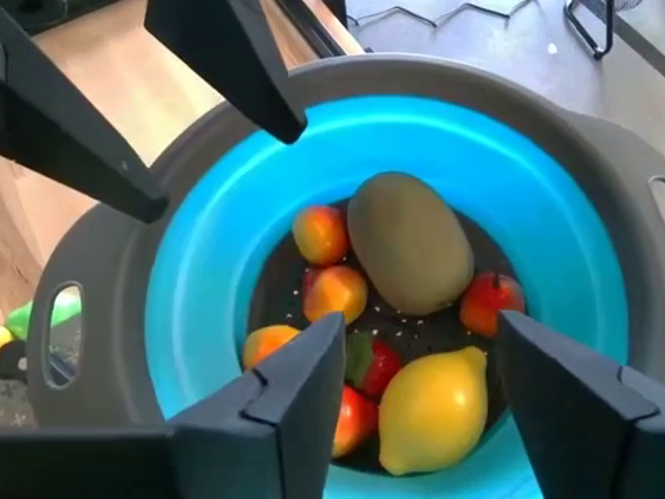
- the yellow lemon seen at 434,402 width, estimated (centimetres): 4.5
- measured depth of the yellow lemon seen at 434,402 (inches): 6.9
